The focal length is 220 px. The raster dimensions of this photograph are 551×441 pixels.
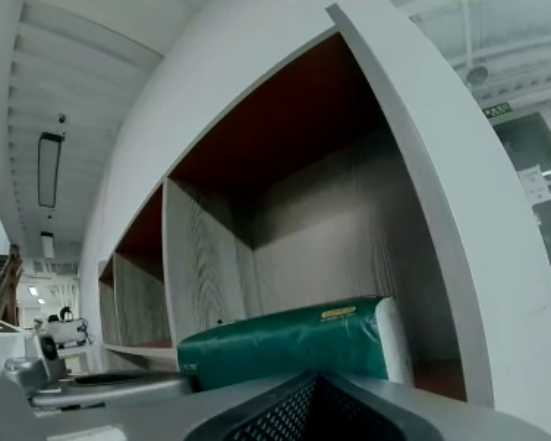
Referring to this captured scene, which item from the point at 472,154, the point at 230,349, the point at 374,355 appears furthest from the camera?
the point at 472,154

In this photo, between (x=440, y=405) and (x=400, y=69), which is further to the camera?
(x=400, y=69)

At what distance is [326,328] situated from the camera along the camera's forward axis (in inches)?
4.00

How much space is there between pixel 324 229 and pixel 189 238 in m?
0.165

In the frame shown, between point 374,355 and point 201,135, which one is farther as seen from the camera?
point 201,135

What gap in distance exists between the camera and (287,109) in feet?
0.697

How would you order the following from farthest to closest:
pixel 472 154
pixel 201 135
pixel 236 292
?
pixel 236 292 → pixel 201 135 → pixel 472 154

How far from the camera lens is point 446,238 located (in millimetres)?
72

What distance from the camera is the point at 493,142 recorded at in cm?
15.3

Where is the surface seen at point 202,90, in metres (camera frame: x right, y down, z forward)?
(-0.225, -0.392, 0.645)

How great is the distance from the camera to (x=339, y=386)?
76mm

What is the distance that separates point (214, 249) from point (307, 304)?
0.457 ft

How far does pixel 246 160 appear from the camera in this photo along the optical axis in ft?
0.914

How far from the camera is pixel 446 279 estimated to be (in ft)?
0.222

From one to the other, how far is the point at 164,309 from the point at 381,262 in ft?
1.626

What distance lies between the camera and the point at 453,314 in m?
0.062

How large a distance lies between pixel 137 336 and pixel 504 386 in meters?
0.608

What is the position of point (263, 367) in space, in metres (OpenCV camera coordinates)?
(-0.011, 0.085, 0.113)

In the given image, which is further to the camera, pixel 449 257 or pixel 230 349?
pixel 230 349

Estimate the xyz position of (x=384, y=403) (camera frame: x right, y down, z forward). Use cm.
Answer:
(3.8, 6.7, 5.7)

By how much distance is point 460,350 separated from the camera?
56 mm

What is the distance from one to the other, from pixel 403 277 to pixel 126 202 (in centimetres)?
116.8

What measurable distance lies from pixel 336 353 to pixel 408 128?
118 millimetres
